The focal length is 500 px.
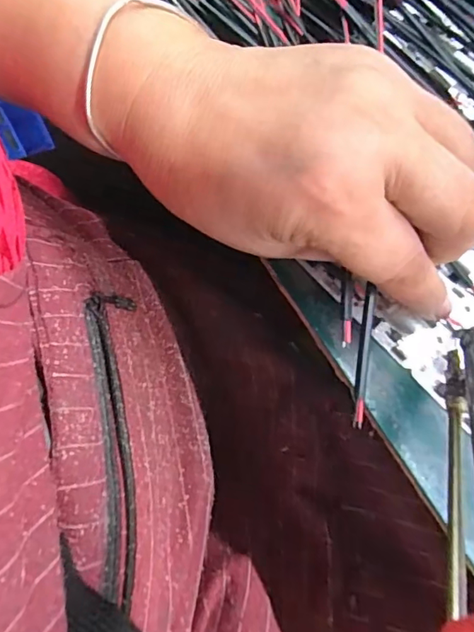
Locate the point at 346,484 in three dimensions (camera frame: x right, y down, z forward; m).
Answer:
(0.064, 0.094, 0.324)

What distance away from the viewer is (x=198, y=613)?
0.888 ft

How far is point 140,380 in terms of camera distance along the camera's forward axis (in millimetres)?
244

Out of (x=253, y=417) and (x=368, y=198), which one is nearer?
(x=368, y=198)

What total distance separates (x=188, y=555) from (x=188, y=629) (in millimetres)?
33

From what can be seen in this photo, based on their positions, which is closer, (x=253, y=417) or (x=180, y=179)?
(x=180, y=179)

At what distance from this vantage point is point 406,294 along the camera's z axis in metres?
0.177

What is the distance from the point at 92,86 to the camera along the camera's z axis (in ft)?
0.543

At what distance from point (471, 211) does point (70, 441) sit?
158 millimetres

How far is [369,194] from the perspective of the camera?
14.7 centimetres

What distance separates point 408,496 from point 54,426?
0.218 meters

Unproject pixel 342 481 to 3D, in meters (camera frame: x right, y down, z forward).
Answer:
(0.061, 0.092, 0.324)

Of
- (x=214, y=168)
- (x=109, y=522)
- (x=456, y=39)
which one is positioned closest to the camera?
(x=214, y=168)

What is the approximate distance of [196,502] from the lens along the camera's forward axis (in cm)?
26.1

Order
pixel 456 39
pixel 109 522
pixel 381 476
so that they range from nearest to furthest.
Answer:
pixel 109 522 < pixel 456 39 < pixel 381 476

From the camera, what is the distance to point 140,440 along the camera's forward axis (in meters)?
0.231

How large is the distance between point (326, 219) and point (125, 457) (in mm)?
130

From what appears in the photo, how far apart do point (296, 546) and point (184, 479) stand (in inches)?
3.21

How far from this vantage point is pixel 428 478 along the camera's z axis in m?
0.201

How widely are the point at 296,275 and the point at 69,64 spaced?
125mm

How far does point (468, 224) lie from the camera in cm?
15.8

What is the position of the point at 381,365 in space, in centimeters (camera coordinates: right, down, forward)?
(5.7, 1.7, 21.1)
